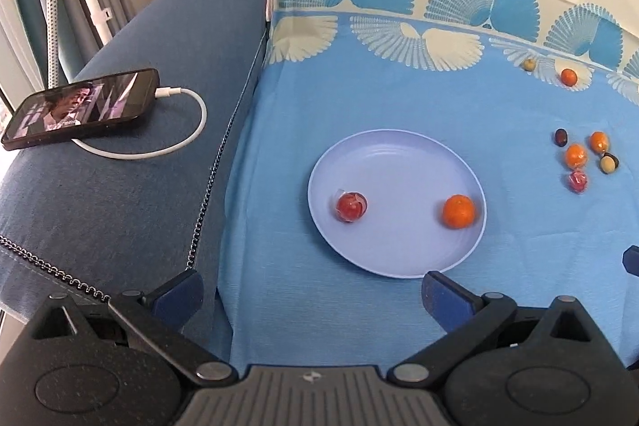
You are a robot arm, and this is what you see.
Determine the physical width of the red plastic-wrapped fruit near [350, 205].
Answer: 3.2 centimeters, roughly.
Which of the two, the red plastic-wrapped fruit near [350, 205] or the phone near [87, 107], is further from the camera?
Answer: It would be the red plastic-wrapped fruit.
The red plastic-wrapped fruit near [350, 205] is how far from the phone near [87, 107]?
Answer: Around 27.4 centimeters, point to point.
